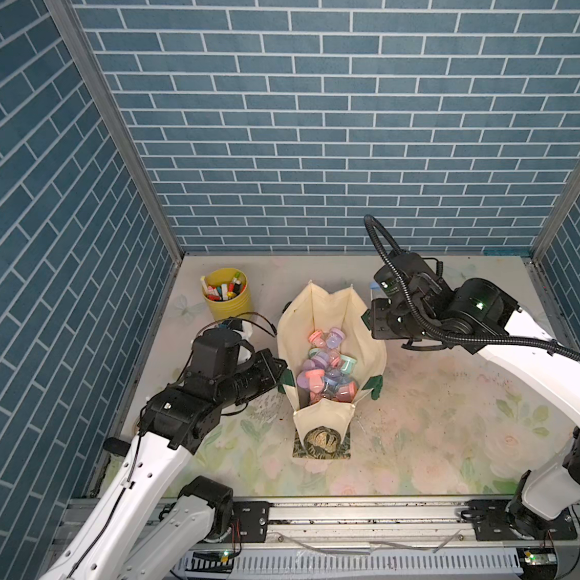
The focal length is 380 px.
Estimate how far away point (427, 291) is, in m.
0.48
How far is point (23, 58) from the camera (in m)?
0.68
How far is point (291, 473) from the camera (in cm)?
81.3
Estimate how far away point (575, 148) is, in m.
0.99
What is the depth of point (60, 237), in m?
0.75
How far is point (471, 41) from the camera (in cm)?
79.7
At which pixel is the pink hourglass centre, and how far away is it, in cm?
(315, 336), 97.2 cm
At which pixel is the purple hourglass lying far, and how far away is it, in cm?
(333, 336), 95.2 cm
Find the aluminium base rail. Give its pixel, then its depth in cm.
(287, 544), 73.5 cm
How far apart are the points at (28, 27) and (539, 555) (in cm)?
138.8
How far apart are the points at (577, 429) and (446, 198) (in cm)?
78.8
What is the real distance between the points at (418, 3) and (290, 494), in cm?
102.8
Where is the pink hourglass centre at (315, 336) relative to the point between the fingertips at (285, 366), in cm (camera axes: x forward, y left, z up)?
23.0, -4.1, 2.9
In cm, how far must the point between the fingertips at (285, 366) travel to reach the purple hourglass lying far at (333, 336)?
23.0
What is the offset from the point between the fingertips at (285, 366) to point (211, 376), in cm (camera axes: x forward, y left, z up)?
-20.8, 7.4, 3.0
